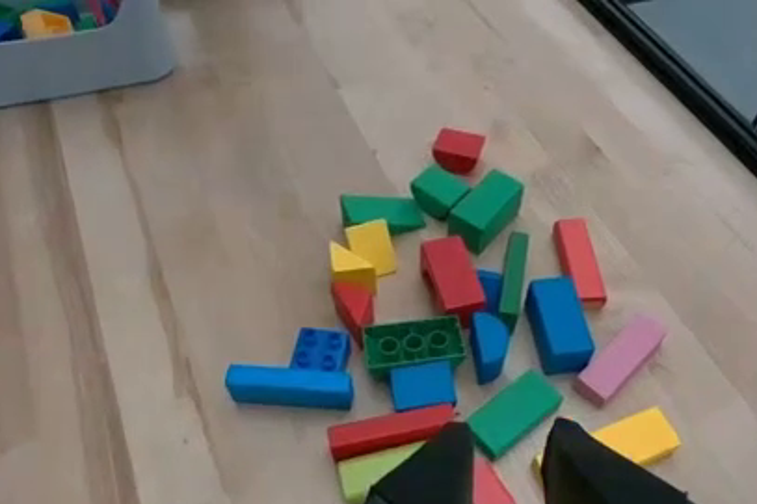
| width across the stray blue block near (562, 341) (cm) | 3.6 |
| the stray blue block near (562, 341) measured length (cm) | 6.6 |
| lens-to-long green block near (517, 240) distance (cm) | 44.2 |
| the pink bar z-depth (cm) | 40.4 |
| the stray blue block near (562, 341) camera depth (cm) | 39.0 |
| distance the pink bar near (622, 359) to the stray blue block near (562, 341) (cm) | 4.6 |
